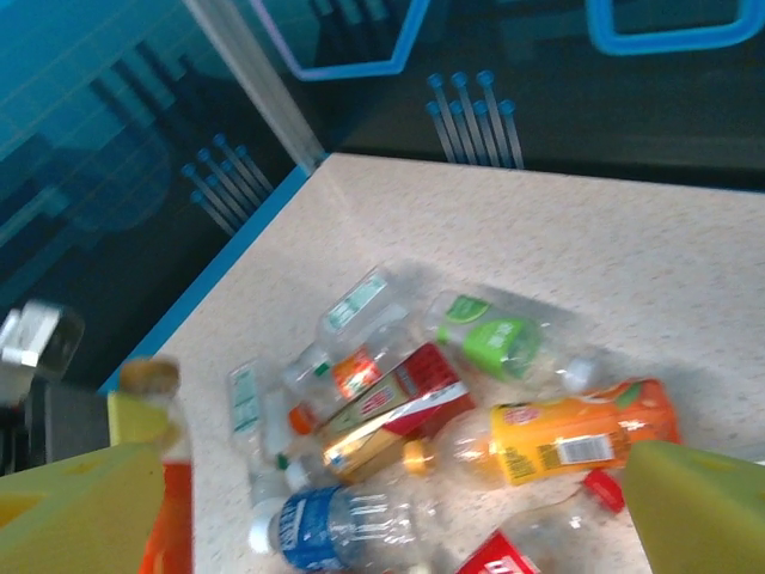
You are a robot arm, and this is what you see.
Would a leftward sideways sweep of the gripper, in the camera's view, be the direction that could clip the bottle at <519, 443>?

no

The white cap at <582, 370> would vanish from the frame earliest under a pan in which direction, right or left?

left

